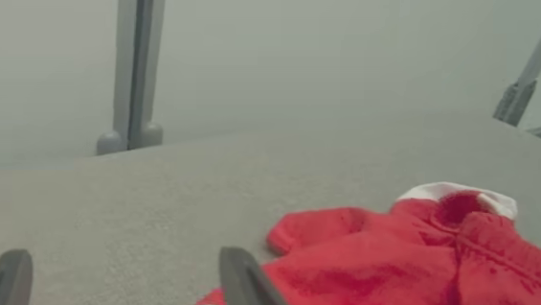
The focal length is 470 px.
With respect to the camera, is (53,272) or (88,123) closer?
(53,272)

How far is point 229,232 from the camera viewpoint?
1.065 feet

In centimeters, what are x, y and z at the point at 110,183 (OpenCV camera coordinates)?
(-12.4, 2.4, 35.7)

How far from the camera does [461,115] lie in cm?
67.2

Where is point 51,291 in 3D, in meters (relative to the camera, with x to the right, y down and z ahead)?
(-0.120, 0.078, 0.240)

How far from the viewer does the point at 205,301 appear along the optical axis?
23.7 cm

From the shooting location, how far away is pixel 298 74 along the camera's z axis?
87.6 centimetres

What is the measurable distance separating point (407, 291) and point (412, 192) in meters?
0.136

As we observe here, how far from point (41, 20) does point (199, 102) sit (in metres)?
0.297

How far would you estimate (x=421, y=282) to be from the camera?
25.6 centimetres

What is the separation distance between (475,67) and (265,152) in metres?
0.845

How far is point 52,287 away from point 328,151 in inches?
12.09

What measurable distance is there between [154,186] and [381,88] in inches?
29.24

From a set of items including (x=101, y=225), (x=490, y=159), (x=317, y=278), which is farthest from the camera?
(x=490, y=159)

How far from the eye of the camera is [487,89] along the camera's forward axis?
124.1 centimetres

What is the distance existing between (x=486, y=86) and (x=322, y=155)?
0.884 m

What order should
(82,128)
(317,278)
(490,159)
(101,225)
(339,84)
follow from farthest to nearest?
(339,84), (82,128), (490,159), (101,225), (317,278)

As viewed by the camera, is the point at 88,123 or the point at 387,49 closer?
the point at 88,123

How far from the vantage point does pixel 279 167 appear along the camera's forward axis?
0.432 m

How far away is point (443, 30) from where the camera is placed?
103.3 cm

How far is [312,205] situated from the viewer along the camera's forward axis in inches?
15.03

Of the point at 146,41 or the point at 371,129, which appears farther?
the point at 146,41

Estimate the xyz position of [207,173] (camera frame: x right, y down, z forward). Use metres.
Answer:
(-0.052, 0.017, 0.399)
